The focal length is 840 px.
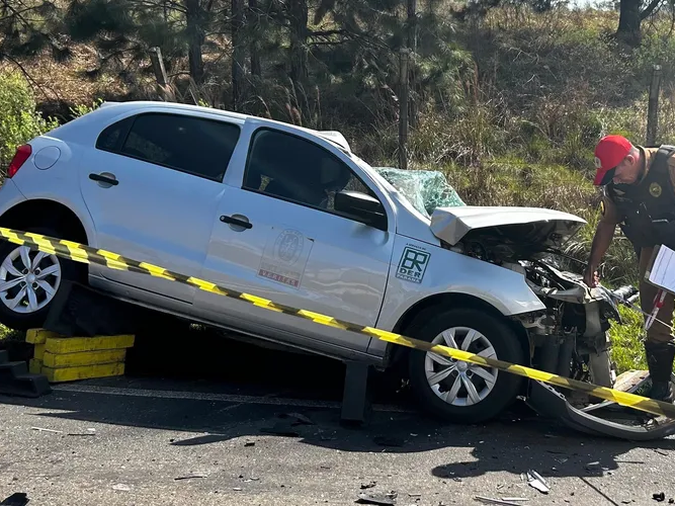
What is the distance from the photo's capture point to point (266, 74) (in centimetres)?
1305

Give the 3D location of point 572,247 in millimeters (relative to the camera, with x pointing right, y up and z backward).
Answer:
(2527, 60, -8982)

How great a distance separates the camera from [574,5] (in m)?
19.9

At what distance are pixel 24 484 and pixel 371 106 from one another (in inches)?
384

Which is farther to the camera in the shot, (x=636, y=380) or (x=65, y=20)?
(x=65, y=20)

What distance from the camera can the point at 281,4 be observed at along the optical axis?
1359cm

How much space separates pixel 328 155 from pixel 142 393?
2.09 metres

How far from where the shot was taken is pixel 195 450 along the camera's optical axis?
461 centimetres

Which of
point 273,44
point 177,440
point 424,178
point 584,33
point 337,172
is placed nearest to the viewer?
point 177,440

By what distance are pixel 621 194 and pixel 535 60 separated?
41.0 ft

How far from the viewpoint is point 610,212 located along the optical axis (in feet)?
20.2

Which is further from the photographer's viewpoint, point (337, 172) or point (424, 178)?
point (424, 178)

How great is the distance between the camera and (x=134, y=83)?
13.8 meters

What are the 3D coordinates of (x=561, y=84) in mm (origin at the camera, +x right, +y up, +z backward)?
(4498, 3388, -16782)

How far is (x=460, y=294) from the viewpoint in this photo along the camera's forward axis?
213 inches

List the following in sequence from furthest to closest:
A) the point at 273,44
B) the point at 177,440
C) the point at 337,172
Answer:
the point at 273,44, the point at 337,172, the point at 177,440

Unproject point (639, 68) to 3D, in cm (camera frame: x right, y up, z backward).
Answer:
(612, 374, -1691)

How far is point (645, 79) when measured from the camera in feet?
54.2

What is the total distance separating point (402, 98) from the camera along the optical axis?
10586mm

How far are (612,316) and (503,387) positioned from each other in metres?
0.99

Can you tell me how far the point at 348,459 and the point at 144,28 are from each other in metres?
10.5

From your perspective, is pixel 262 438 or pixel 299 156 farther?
pixel 299 156

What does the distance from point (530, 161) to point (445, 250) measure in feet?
22.7
